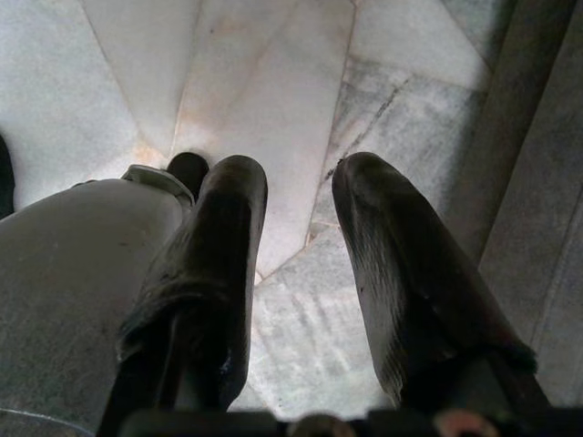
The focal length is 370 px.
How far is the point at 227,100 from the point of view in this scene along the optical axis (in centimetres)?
58.4

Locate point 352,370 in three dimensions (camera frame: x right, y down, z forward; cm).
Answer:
(11.8, 30.7, 71.6)

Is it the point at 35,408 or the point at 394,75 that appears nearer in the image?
the point at 35,408

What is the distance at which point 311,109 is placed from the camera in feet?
1.981

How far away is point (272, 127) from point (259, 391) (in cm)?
49.6

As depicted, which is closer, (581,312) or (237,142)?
(581,312)

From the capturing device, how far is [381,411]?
0.062 m

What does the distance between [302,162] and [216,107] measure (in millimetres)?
163

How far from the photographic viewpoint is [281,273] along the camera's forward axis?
0.659m

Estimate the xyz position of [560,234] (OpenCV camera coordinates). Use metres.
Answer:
(0.286, 0.023, 0.390)

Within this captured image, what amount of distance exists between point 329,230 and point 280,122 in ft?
0.648

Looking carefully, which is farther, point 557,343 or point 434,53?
point 434,53

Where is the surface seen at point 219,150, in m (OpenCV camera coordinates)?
(-0.114, -0.100, 0.591)

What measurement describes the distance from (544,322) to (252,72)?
20.21 inches

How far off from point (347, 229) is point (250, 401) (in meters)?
0.718

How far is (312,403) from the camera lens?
28.72 inches

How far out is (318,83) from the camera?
0.601 m

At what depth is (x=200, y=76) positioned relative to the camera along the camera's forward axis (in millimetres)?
576

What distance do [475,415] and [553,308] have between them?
405mm

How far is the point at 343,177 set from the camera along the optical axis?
0.301ft

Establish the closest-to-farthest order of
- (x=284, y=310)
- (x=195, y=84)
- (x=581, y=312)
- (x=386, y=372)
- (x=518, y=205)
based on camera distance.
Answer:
(x=386, y=372) → (x=581, y=312) → (x=518, y=205) → (x=195, y=84) → (x=284, y=310)

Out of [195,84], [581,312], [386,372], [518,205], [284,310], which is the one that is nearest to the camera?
[386,372]

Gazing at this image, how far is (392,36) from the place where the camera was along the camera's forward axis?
60.8 centimetres
